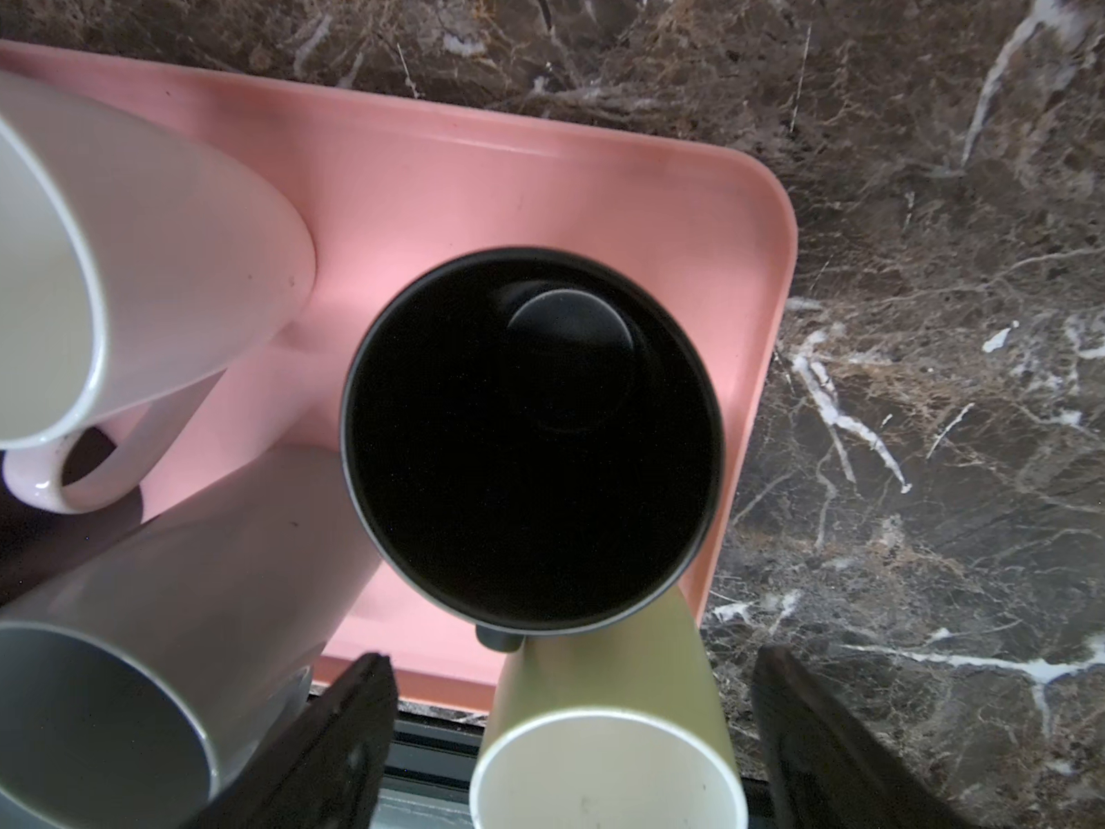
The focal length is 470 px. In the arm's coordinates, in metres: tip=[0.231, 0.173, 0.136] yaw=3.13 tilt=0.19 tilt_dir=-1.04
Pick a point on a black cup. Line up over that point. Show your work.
Black cup: pixel (531, 430)
Spot straight below the gripper: (581, 567)
Offset right in the picture ≈ -0.027 m
Offset up in the picture ≈ 0.008 m
Picture right, in the arm's axes = (cos(yaw), sin(yaw)) = (cos(3.13), sin(3.13)) = (-1.000, 0.012)
Picture up, in the arm's axes = (-sin(yaw), cos(yaw)) = (-0.012, -1.000)
Move = offset right * picture right + offset up * picture up = -0.027 * (-1.000, 0.012) + 0.008 * (-0.012, -1.000) = (0.027, -0.008) m
New position = tip + move = (0.231, 0.173) + (0.027, -0.008) = (0.258, 0.165) m
Distance to move = sqrt(0.027^2 + (-0.008)^2) = 0.028 m
Lined up before moving (within 0.02 m)? 0.028 >= 0.02, so no
